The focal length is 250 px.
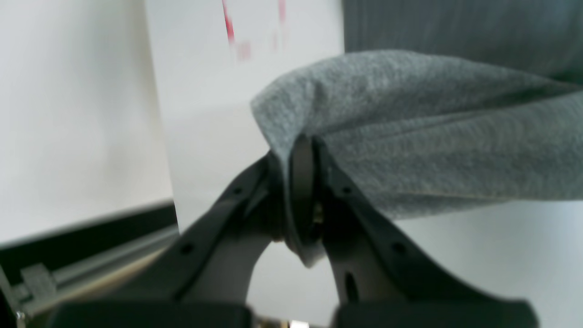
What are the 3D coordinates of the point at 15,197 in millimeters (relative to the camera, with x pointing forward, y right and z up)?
(401, -466, -51)

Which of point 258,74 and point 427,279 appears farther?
point 258,74

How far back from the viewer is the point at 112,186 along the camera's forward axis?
1.584ft

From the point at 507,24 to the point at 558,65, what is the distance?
47 millimetres

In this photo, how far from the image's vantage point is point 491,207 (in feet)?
0.703

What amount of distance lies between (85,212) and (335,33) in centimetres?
53.5

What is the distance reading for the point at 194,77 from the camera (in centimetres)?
34.9

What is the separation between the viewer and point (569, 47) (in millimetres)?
167

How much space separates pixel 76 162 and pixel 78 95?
121 mm

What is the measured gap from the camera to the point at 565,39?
16.8 centimetres

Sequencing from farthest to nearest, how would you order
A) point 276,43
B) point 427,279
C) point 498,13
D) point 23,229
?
point 23,229 > point 276,43 > point 498,13 > point 427,279

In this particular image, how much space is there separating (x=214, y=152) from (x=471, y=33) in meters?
0.305

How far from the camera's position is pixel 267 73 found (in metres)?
0.300

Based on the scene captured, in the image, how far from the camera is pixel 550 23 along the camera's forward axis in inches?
6.80

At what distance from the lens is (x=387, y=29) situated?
0.749ft

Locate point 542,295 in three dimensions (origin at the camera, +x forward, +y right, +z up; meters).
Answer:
(0.201, 0.205, -0.107)

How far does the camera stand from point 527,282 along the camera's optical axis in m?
0.205

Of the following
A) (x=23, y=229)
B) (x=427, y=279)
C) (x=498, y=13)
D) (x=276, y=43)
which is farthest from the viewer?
(x=23, y=229)

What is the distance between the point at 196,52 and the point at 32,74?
0.305 m

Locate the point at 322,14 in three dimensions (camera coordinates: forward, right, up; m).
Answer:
(0.259, 0.028, 0.159)

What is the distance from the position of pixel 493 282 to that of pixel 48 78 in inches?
26.77

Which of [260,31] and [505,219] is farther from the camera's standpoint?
[260,31]

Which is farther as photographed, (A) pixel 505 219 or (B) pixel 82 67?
(B) pixel 82 67
